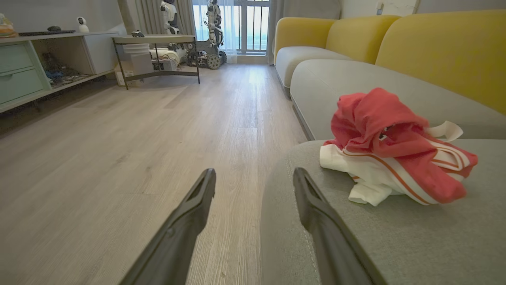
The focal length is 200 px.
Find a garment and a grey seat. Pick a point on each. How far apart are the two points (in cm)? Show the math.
Garment: at (397, 161), depth ≈ 20.3 cm
Grey seat: at (433, 244), depth ≈ 18.6 cm
Offset in the image plane ≈ 8.4 cm
Depth offset = 20.3 - 18.6 = 1.7 cm
Total distance = √(offset in the image plane² + depth offset²) = √(8.4² + 1.7²) = 8.6 cm
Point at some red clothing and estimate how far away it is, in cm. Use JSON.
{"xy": [378, 129], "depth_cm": 19.4}
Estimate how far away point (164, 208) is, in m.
0.687
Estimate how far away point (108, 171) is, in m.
0.859
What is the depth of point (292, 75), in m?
1.502
